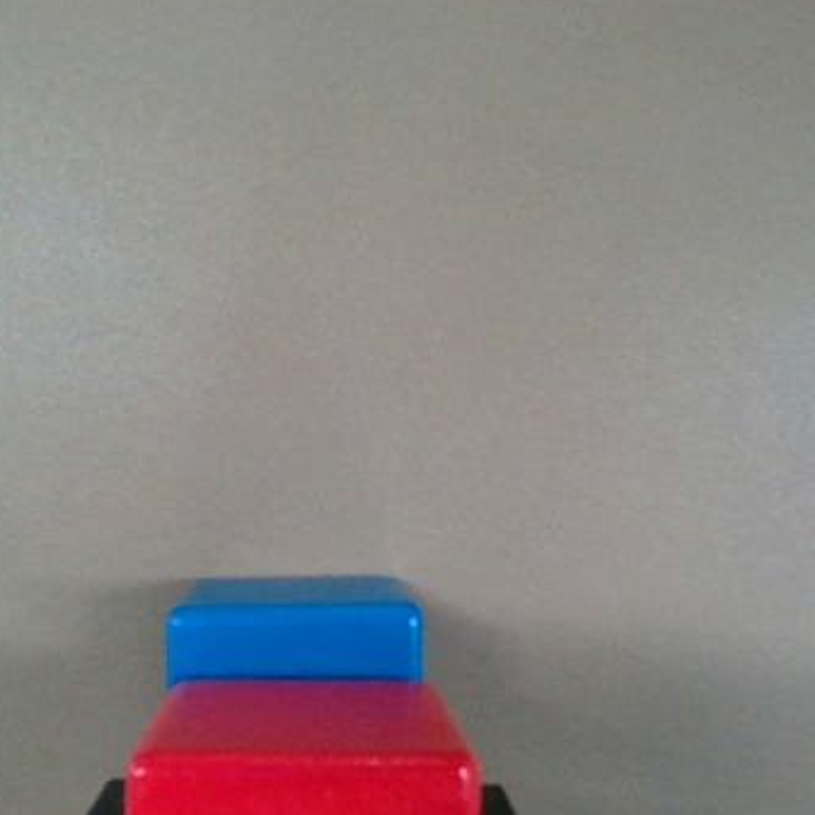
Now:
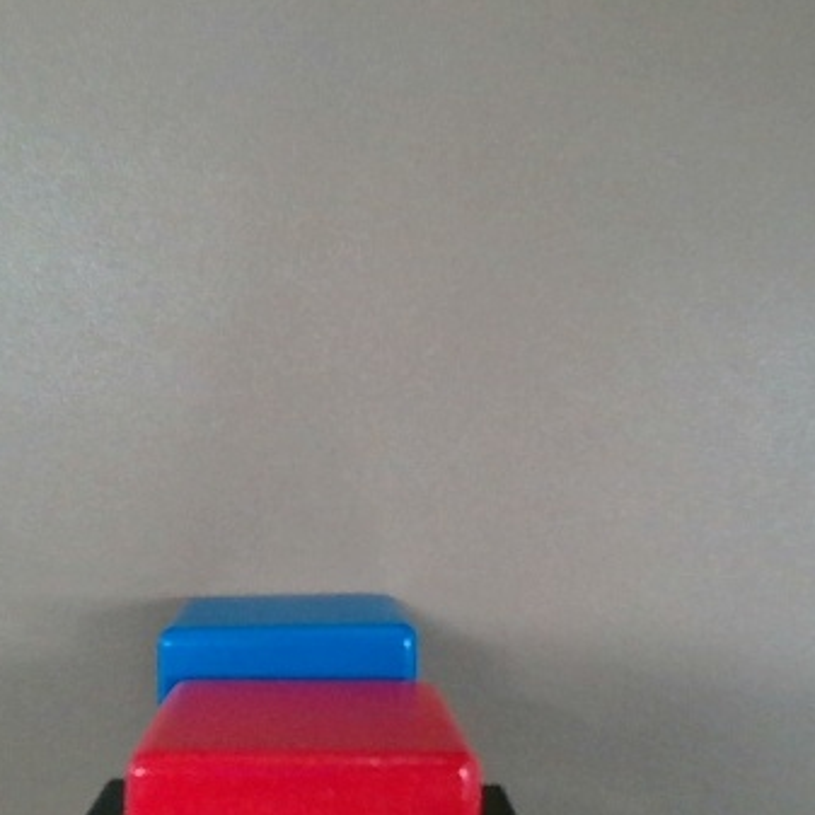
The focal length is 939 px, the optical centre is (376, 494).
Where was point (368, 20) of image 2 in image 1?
[374, 4]
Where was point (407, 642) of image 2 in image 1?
[413, 621]
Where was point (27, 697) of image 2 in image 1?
[36, 678]
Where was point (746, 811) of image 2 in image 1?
[748, 792]
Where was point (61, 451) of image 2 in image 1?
[69, 433]
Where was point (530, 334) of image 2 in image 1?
[535, 318]
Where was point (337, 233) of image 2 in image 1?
[343, 217]
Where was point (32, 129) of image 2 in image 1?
[40, 113]
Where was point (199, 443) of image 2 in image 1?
[206, 426]
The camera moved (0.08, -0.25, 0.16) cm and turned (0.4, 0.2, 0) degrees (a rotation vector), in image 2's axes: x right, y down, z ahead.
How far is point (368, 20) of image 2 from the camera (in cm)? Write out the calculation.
Same point in image 1: (374, 4)
Lens distortion: small
Without the rotation = (374, 4) rotated by (-0.4, -0.2, 0) degrees = (371, 12)
Parallax in y = 12 - 20 = -8 px, too small to triangulate
Estimated depth: about 22.3 cm
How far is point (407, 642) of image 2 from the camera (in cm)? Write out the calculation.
Same point in image 1: (413, 621)
Lens distortion: small
Without the rotation = (413, 621) rotated by (-0.4, -0.2, 0) degrees = (410, 628)
Parallax in y = 628 - 642 = -14 px
Pixels from centre = 628 - 494 = 134 px
Depth = (focal length * move down - pixels from centre * move ahead) / parallax = (939 * (-0.25) - 134 * 0.16) / (-14) = (-234.75 - 21.44) / (-14) = -256.19 / (-14) = 18.3 cm
